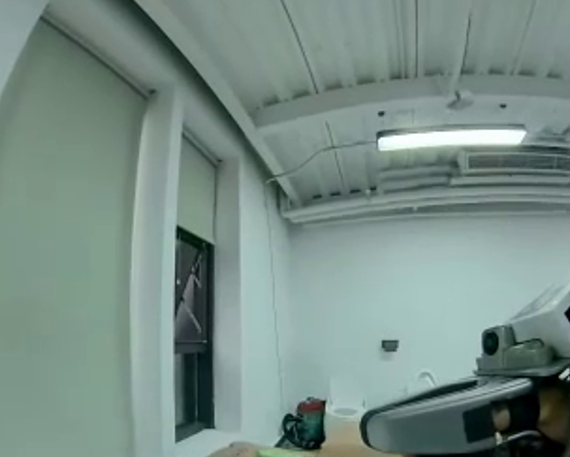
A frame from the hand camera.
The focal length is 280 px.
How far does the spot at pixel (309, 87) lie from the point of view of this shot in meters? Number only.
2.15
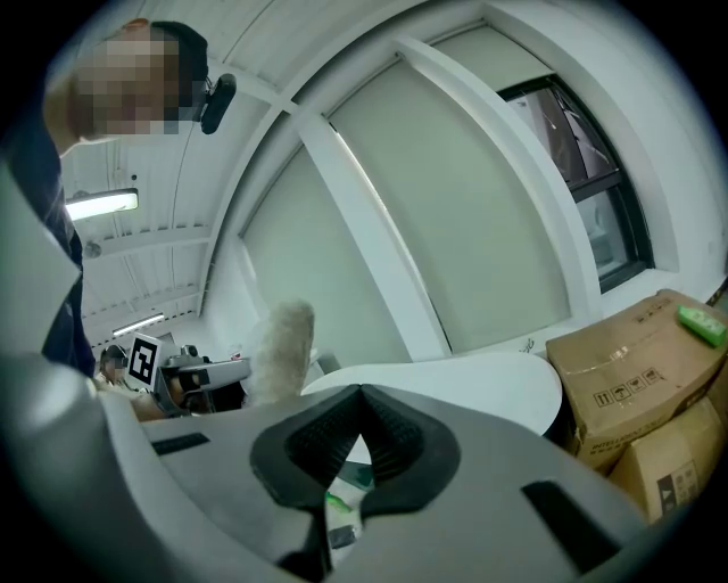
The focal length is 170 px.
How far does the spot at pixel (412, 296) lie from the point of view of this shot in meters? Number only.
0.92
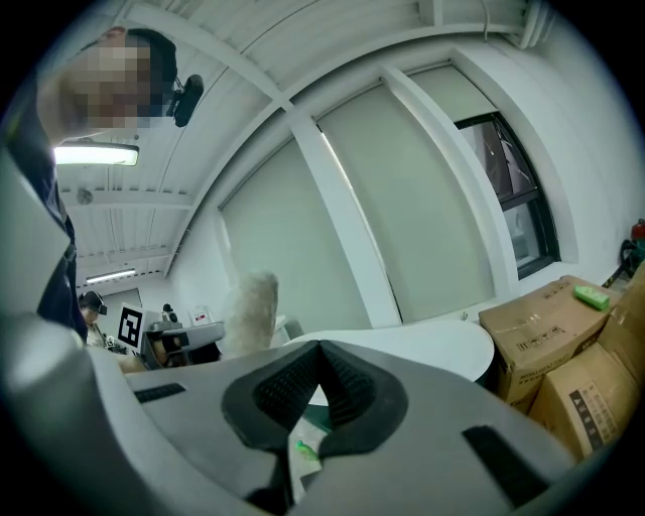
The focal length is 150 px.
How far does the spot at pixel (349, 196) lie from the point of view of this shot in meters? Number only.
1.04
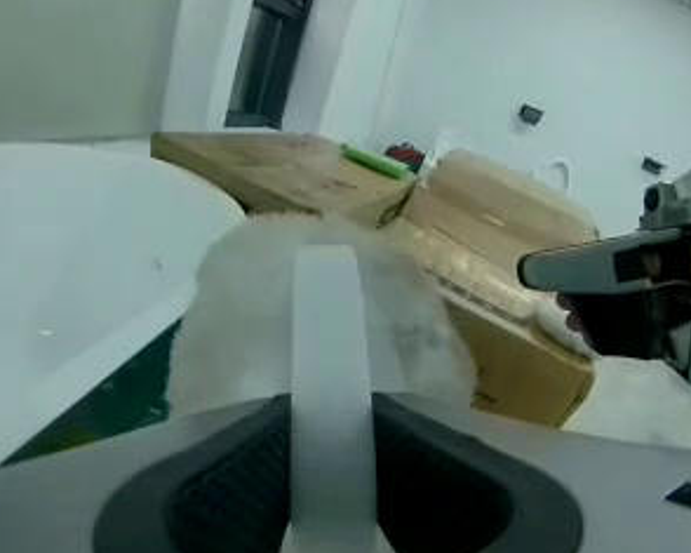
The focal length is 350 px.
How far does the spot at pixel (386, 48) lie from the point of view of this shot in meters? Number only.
1.99
